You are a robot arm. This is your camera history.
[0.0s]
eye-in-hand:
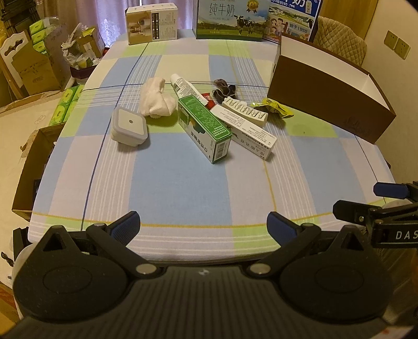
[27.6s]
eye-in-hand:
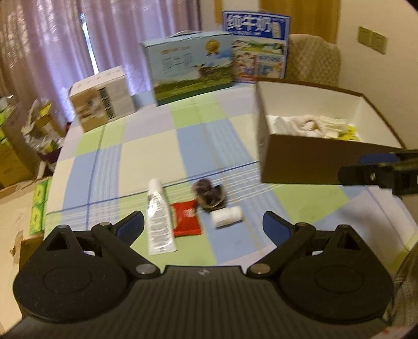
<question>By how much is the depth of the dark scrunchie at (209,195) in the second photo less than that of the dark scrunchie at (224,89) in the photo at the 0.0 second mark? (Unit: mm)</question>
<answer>67 mm</answer>
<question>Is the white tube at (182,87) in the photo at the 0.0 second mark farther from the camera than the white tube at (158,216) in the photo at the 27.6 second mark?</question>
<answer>yes</answer>
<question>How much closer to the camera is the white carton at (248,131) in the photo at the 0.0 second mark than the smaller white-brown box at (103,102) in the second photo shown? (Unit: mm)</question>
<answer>184 mm</answer>
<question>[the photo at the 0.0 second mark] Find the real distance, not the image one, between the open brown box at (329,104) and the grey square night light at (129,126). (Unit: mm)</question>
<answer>about 430 mm</answer>
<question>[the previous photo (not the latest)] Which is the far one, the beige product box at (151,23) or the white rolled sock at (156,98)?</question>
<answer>the beige product box</answer>
